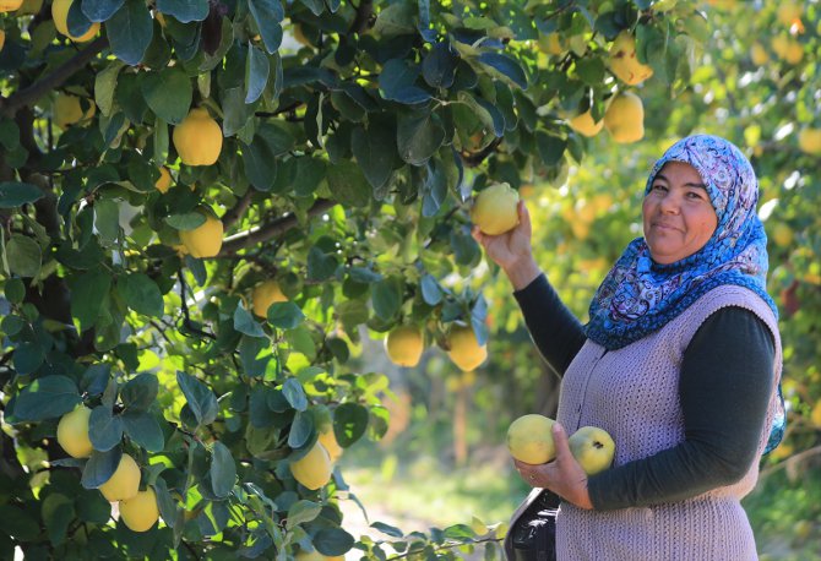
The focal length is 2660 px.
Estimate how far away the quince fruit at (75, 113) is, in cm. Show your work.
Opposite edges: (52, 110), (95, 110)
Actual span ≈ 8.0 cm
Span in the image = 95 - 52 = 43 px
Distance from the camera = focal length * actual span / span in the image = 2660 * 8.0 / 43 = 494.9 cm
